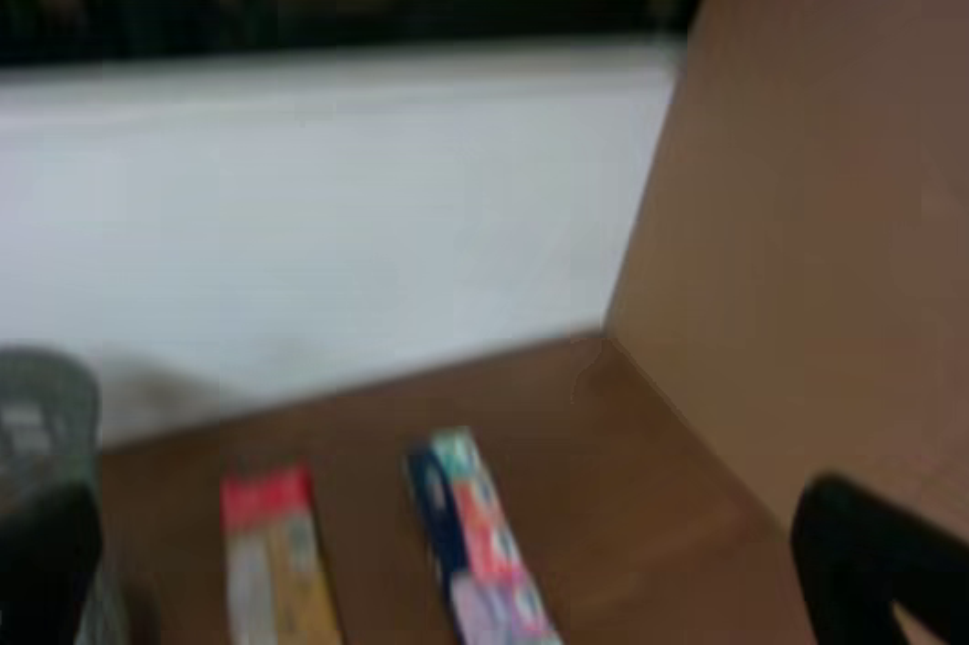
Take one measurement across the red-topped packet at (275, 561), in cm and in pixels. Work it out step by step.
Physical size ≈ 8.2 cm
Edges: (226, 572), (319, 553)
Size in the image = √((319 - 226)² + (572 - 553)²) = 95 px
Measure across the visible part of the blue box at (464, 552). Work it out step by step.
Physical size ≈ 7.3 cm
Edges: (438, 564), (512, 532)
Size in the image = √((512 - 438)² + (564 - 532)²) = 81 px
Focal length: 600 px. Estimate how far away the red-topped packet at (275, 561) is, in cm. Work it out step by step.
Distance = focal length · physical size / size in the image = 600 · 8.2 / 95 = 51.8 cm
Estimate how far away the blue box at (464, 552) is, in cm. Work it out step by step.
Distance = focal length · physical size / size in the image = 600 · 7.3 / 81 = 54.1 cm
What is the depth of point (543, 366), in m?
0.791
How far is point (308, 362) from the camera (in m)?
0.709
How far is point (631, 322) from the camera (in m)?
0.804
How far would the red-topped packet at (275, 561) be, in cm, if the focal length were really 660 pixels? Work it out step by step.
Distance = focal length · physical size / size in the image = 660 · 8.2 / 95 = 57.0 cm
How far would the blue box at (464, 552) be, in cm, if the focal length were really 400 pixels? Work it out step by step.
Distance = focal length · physical size / size in the image = 400 · 7.3 / 81 = 36.0 cm
